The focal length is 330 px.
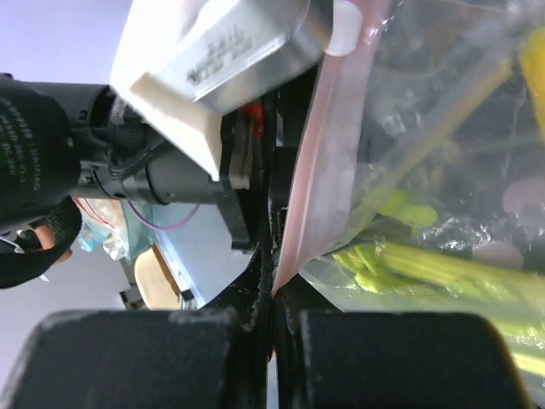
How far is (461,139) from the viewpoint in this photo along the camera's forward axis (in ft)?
0.703

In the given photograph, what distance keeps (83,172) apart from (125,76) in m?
0.077

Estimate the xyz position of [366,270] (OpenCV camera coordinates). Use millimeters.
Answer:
(67, 46, 247)

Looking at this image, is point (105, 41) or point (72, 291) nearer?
point (105, 41)

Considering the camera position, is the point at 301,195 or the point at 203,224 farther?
the point at 203,224

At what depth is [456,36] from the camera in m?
0.207

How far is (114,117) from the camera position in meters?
0.143

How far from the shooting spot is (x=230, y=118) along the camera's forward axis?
0.406ft

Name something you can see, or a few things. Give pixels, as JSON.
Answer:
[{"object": "pinkish zip strip", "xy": [319, 170]}]

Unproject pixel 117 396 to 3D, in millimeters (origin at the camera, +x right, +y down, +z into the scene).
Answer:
(-14, 17, 30)

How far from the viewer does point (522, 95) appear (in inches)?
7.37

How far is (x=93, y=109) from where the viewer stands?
0.145m

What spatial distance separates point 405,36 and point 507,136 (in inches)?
3.81

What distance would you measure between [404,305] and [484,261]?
63mm

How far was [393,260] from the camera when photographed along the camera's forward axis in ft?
0.785

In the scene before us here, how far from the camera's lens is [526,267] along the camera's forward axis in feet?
0.665

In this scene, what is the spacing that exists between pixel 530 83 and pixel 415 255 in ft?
0.398

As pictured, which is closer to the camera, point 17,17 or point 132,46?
point 132,46
